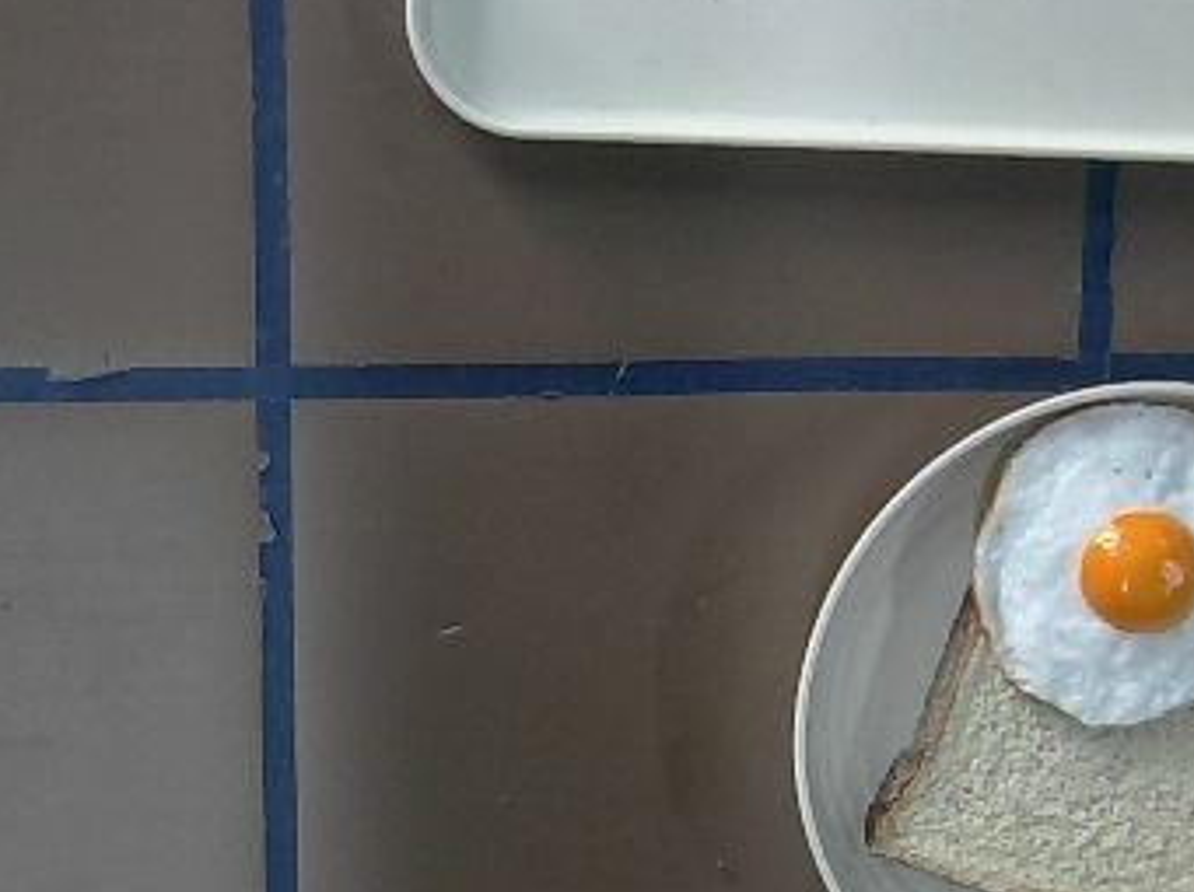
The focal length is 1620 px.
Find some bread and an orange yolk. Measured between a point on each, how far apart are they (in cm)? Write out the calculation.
Bread: pixel (1115, 830), depth ≈ 47.5 cm
Orange yolk: pixel (1136, 568), depth ≈ 44.7 cm
Offset in the image plane ≈ 7.8 cm
Depth offset = 47.5 − 44.7 = 2.8 cm
Distance = √(offset in the image plane² + depth offset²) = √(7.8² + 2.8²) = 8.3 cm
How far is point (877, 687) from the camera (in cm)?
47.9
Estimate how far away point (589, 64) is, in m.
0.46
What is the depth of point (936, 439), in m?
0.48
